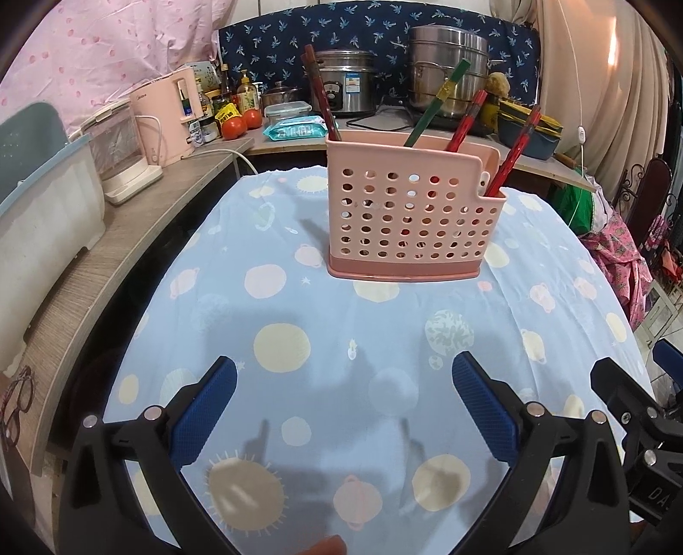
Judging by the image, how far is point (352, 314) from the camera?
0.841 ft

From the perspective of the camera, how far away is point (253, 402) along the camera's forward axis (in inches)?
7.64

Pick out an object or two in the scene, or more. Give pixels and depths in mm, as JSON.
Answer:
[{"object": "pink perforated utensil holder", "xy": [410, 218], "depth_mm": 240}, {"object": "rice cooker", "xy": [346, 89], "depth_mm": 718}, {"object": "wooden counter", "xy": [140, 205], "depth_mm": 378}, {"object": "green chopstick", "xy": [436, 102], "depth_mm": 152}, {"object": "pink kettle", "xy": [168, 119], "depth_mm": 462}, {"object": "blue dotted tablecloth", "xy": [324, 343], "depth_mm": 235}]

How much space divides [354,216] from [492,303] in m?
0.179

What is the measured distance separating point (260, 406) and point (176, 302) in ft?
0.545

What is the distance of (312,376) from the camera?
21.2 cm

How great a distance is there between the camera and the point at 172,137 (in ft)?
1.636

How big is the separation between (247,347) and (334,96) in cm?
83.8

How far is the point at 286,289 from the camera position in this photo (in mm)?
279

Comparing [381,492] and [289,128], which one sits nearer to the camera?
[381,492]

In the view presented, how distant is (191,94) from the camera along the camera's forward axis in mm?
457

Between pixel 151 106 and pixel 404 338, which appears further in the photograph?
pixel 151 106

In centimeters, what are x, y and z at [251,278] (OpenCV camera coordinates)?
(-10.3, 0.1, 28.9)

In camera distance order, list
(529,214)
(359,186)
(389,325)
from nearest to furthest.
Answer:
1. (359,186)
2. (389,325)
3. (529,214)

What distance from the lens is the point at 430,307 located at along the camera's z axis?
10.25 inches

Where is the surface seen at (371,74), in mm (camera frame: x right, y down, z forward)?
(105, -706, 717)

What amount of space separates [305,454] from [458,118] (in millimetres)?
927

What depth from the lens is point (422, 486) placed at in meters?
0.143
